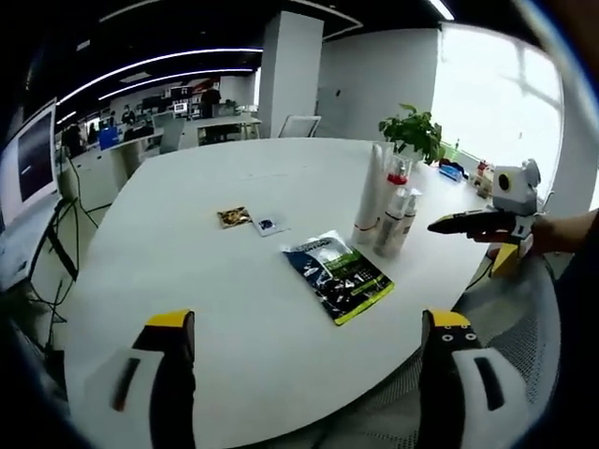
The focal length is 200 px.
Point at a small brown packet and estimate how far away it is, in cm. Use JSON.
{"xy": [235, 217], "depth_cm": 39.8}
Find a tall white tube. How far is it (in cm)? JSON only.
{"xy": [371, 192], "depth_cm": 30.2}
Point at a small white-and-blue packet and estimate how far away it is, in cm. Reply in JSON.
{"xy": [269, 225], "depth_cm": 38.3}
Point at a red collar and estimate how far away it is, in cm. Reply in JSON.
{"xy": [397, 178], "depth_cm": 31.0}
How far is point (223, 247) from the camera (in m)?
0.32
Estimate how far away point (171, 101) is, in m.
3.35
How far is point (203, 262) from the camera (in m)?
0.29
